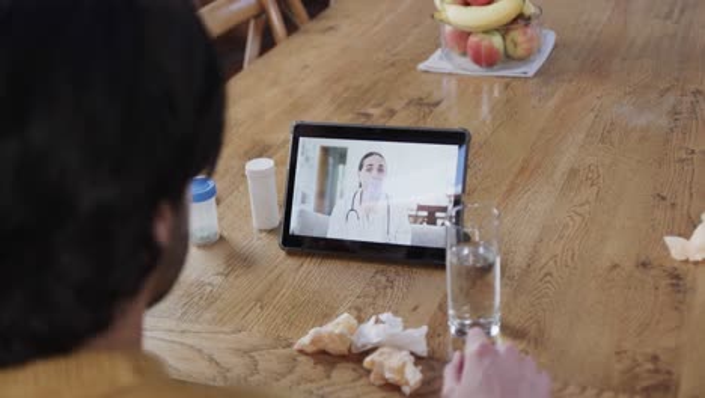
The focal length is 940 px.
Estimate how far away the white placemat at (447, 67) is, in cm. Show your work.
Endpoints: (417, 69), (555, 42)
Physical size ≈ 30.4 cm
Size in pixels = √((555 - 417)² + (69 - 42)²) = 141 px
Distance from the camera = focal length × physical size / size in pixels = 940 × 30.4 / 141 = 202.7 cm
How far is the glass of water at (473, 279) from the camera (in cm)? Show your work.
Endpoints: (461, 205), (464, 335)
Physical size ≈ 16.4 cm
Size in pixels = √((464 - 461)² + (335 - 205)²) = 130 px
Distance from the camera = focal length × physical size / size in pixels = 940 × 16.4 / 130 = 118.6 cm
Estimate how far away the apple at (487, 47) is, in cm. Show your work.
Endpoints: (466, 49), (504, 49)
Physical size ≈ 8.1 cm
Size in pixels = 504 - 466 = 38 px
Distance from the camera = focal length × physical size / size in pixels = 940 × 8.1 / 38 = 200.4 cm
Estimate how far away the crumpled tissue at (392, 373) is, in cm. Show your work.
Endpoints: (363, 367), (420, 367)
Physical size ≈ 6.6 cm
Size in pixels = 420 - 363 = 57 px
Distance from the camera = focal length × physical size / size in pixels = 940 × 6.6 / 57 = 108.8 cm
